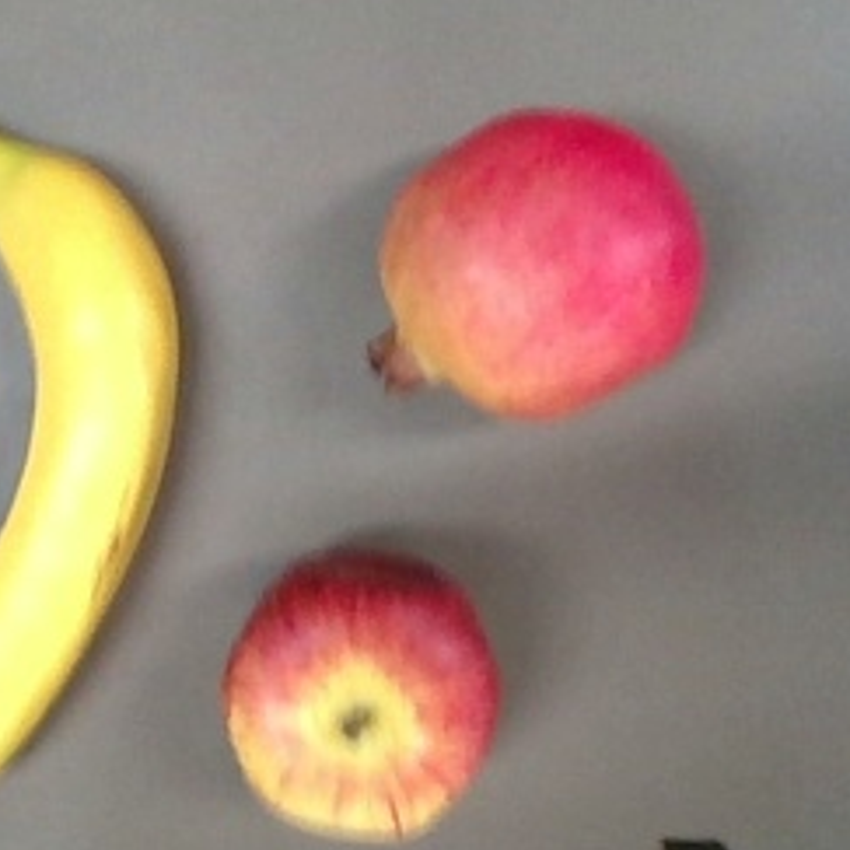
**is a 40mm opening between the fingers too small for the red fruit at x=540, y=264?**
Yes

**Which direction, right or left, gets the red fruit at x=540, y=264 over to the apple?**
left

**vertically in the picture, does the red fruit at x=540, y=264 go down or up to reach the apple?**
down

